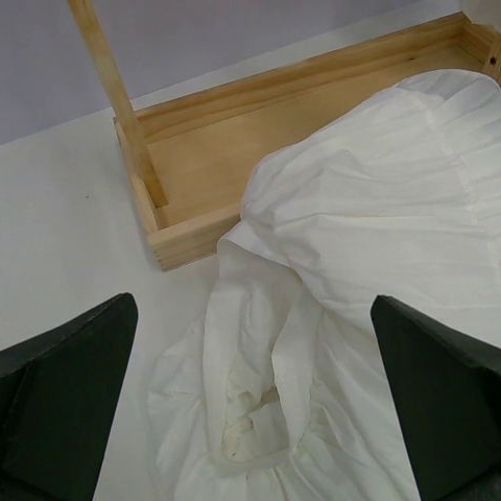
the white garment seen at (443,198) left/right of gripper: right
forward distance from the jaw tips along the tool axis to the white garment seen at (443,198) (millimetres): 134
